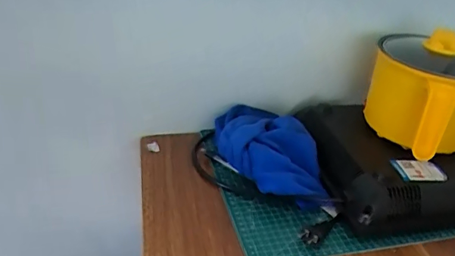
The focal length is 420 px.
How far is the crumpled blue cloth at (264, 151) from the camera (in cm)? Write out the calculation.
Endpoints: (228, 110), (328, 197)
Physical span ≈ 19.8 cm
Apparent span = √((328 − 228)² + (197 − 110)²) = 133 px
Depth = focal length × physical span / apparent span = 420 × 19.8 / 133 = 62.5 cm
